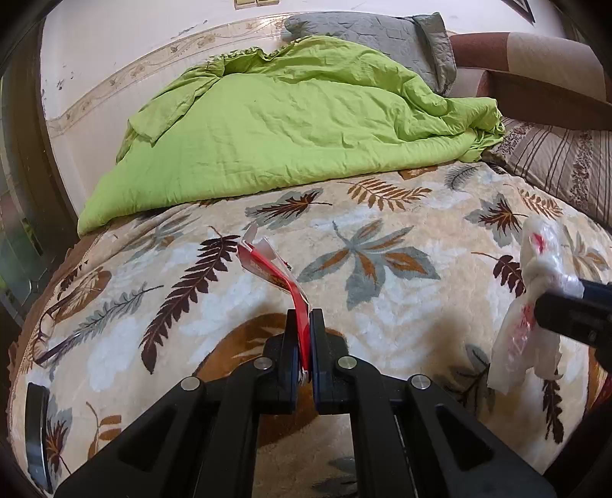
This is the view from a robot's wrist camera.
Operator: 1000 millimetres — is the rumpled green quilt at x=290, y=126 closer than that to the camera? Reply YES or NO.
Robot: YES.
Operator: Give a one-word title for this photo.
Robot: Bedding
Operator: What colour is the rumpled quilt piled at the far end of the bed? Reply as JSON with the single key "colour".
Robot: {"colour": "lime green"}
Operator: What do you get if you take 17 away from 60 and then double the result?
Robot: You get 86
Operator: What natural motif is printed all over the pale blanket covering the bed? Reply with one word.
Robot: Leaves
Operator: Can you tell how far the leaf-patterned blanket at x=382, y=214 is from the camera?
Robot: 342 millimetres.
